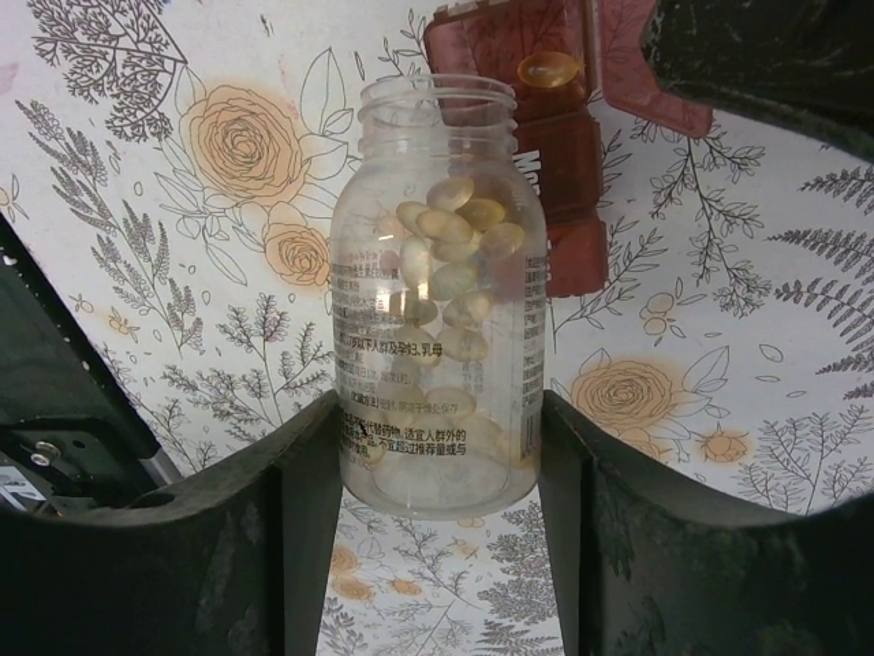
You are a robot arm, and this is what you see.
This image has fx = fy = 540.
The maximum extent of the bottle at pixel 439,228 is roughly 92 millimeters.
Side to side, the width of the bottle at pixel 439,228 is about 47 millimeters.
The distance from the camera to the pill at pixel 451,192 comes out to 107 millimeters.
